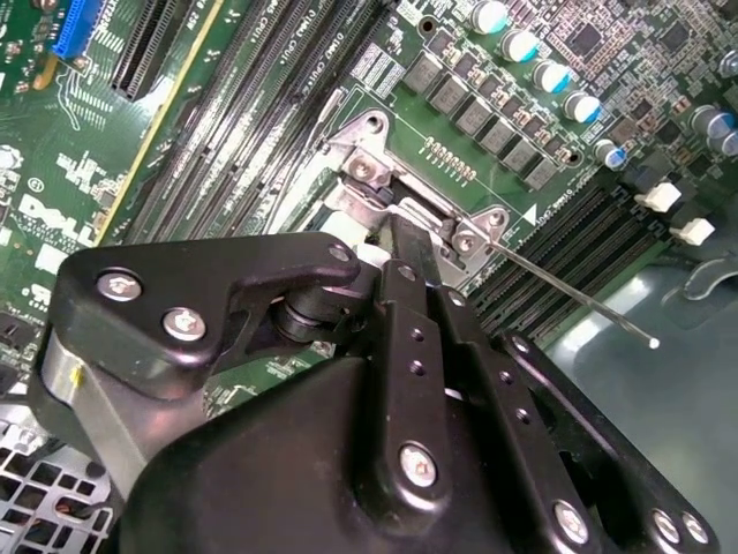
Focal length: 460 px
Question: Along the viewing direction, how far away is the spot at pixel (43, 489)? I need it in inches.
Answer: 9.5

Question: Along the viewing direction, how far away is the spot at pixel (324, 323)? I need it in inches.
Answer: 4.5

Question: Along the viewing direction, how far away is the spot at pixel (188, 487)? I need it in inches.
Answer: 2.2

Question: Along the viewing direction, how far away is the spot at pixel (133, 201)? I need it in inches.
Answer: 6.2

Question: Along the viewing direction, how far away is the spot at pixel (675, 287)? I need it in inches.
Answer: 6.7

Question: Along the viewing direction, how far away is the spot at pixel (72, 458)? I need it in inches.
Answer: 10.0

